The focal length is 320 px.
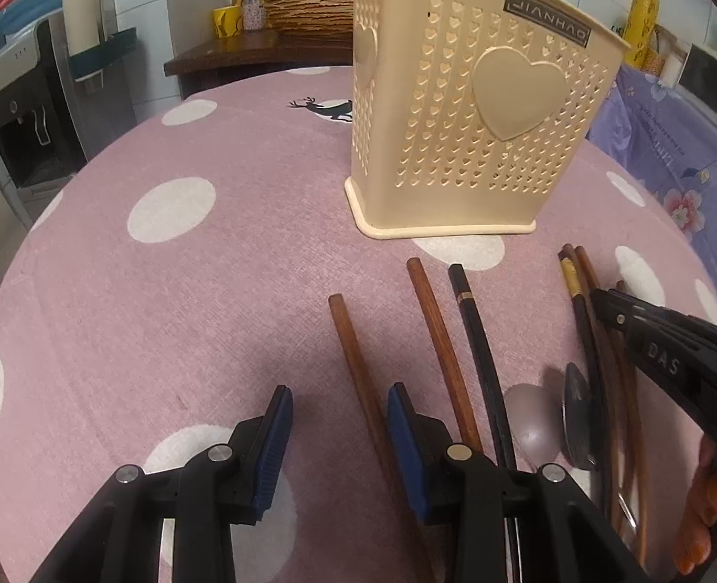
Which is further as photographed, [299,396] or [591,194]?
[591,194]

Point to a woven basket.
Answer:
(308, 6)

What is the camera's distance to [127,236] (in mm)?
171

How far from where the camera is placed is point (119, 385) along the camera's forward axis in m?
0.115

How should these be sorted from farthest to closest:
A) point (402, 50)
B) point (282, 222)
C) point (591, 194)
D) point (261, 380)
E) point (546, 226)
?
point (591, 194)
point (546, 226)
point (282, 222)
point (261, 380)
point (402, 50)

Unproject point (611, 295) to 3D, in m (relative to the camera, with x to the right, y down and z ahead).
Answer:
(0.152, -0.001, 0.149)

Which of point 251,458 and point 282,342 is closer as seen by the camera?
point 251,458

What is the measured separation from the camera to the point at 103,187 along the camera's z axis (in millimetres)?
206

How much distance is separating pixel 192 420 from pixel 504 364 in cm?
14.4

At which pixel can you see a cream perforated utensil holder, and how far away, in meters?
(471,115), 0.126 meters

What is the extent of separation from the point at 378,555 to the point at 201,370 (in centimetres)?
10.7

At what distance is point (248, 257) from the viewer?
167mm

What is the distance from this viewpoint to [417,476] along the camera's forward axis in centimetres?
7.1

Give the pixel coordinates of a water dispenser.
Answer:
(25, 115)

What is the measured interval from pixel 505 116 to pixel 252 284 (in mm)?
151

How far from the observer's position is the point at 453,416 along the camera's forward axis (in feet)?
0.412

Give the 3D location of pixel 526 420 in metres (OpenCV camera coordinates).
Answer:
(0.078, 0.058, 0.125)

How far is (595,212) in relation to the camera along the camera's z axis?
242 mm

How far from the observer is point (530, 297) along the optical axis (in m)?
0.169

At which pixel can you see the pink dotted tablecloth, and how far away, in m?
(182, 300), 0.147 m

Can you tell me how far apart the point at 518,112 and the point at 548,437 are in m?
0.154
